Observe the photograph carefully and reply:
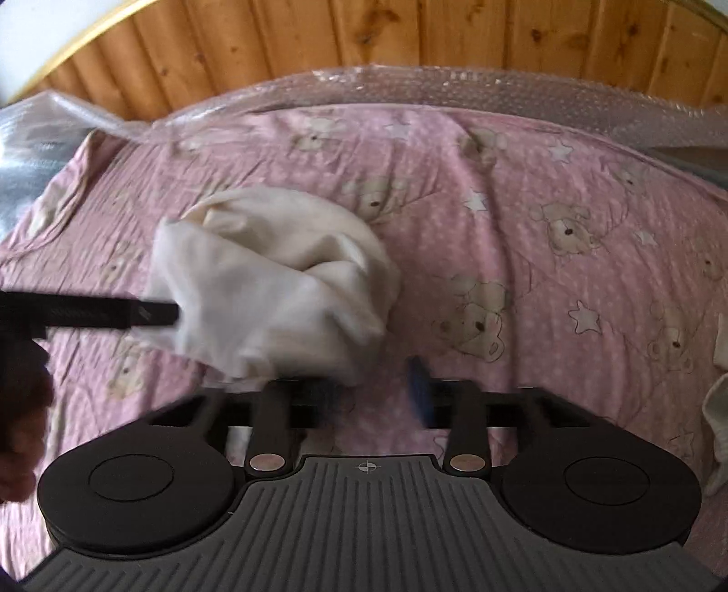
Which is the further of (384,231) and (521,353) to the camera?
(384,231)

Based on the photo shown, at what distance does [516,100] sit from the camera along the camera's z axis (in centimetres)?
28.0

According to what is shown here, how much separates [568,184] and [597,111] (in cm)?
9.4

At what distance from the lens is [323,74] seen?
1.013 feet

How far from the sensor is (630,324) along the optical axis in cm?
20.3

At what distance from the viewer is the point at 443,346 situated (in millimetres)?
211

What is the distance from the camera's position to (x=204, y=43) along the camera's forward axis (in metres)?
0.289

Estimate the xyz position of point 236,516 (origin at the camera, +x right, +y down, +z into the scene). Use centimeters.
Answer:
(-2.2, 3.6, 4.4)

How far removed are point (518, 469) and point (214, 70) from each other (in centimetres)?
47.4

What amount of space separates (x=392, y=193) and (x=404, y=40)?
165 mm

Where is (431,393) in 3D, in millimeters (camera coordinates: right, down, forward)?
(17, 28, 93)

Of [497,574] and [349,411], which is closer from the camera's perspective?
[497,574]

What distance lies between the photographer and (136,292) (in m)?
0.272

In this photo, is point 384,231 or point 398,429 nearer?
point 398,429

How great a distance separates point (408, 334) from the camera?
0.218 meters

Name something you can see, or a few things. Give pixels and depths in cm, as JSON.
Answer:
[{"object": "wooden headboard", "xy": [364, 36], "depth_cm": 27.0}]

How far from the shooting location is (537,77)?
0.253 m
